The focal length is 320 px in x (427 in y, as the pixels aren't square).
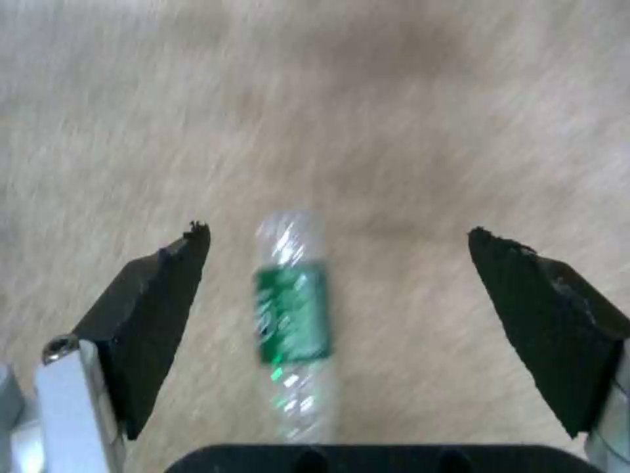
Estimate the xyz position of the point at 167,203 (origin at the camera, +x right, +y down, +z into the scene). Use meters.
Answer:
(-0.141, -0.024, 0.304)

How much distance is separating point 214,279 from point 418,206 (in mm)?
208

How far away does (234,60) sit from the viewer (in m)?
0.346

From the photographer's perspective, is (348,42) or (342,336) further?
(348,42)

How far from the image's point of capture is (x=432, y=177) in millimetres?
337

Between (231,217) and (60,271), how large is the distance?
0.501 feet

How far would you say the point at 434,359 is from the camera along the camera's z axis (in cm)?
29.4

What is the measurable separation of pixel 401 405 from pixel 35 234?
0.348 metres

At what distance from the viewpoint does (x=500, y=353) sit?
0.301 m

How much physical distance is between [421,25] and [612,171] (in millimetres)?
251

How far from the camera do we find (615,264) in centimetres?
33.4

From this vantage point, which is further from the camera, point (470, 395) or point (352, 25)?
point (352, 25)

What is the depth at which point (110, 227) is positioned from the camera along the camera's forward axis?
11.55 inches

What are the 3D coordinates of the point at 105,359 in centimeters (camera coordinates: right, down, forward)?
(-4.7, 2.0, 7.2)

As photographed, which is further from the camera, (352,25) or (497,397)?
(352,25)

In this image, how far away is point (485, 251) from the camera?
0.113m

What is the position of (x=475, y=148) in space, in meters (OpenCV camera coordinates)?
(0.177, -0.074, 0.350)

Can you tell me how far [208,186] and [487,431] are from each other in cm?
31.0

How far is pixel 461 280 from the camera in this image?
1.031ft

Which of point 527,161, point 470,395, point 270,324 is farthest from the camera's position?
point 527,161

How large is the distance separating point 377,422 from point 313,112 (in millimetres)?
237

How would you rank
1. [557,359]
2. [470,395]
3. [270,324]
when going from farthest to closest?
[470,395] > [270,324] > [557,359]

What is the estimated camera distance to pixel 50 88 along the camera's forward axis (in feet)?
1.047
